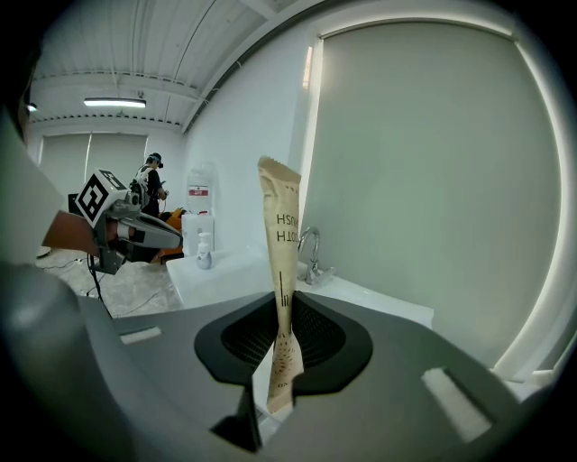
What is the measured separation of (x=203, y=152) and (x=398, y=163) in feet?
6.901

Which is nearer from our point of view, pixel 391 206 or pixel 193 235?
pixel 391 206

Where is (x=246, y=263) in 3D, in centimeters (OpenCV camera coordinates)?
(-23.0, 18.8, 68.2)

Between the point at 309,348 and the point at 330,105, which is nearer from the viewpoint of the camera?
the point at 309,348

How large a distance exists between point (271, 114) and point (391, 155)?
0.717 m

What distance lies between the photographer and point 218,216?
1.240 meters

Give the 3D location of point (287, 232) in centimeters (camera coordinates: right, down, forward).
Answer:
(-0.3, 0.4, 10.0)

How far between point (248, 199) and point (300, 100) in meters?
0.682

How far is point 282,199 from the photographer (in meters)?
0.102

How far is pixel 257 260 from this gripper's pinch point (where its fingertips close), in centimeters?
65.8

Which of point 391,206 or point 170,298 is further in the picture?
point 170,298

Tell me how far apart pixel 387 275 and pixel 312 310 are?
2.125 ft

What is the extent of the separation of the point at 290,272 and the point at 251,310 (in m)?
0.038

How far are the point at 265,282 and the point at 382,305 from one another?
1.673 ft

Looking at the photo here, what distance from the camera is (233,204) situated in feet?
3.318

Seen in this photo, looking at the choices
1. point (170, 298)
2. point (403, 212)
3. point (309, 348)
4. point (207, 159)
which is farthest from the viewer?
point (207, 159)

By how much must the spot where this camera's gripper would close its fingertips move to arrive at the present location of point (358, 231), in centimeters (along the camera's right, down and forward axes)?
(32.8, -3.3, 50.0)

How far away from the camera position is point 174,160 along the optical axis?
7.913ft

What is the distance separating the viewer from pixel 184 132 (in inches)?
91.55

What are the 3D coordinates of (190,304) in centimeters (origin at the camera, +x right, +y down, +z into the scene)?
(-30.9, 23.9, 33.2)

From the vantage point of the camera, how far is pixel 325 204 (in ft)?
2.313

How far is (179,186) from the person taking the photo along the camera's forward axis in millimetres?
2691

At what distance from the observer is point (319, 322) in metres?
0.072

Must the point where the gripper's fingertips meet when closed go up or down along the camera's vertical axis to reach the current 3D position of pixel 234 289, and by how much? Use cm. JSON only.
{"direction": "down", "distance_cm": 20.9}

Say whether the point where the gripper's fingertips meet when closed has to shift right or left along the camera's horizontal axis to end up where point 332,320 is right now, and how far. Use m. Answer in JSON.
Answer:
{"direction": "right", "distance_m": 0.030}

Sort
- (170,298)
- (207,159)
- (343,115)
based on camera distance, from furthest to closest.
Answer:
1. (207,159)
2. (170,298)
3. (343,115)

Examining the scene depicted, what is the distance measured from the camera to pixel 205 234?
531 millimetres
